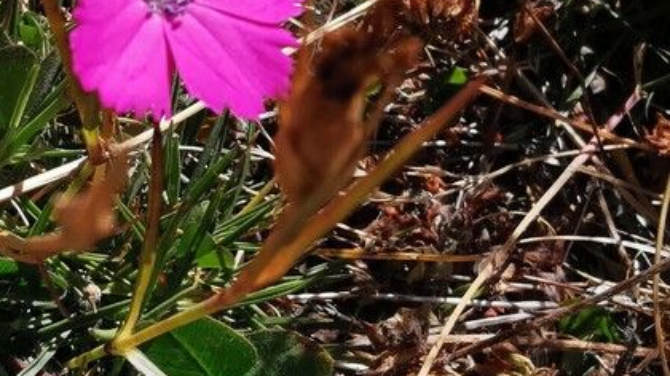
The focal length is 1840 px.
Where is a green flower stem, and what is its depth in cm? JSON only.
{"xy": [149, 235], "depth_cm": 17.2}
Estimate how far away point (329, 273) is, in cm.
23.6
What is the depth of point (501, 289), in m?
0.24
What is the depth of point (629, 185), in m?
0.25
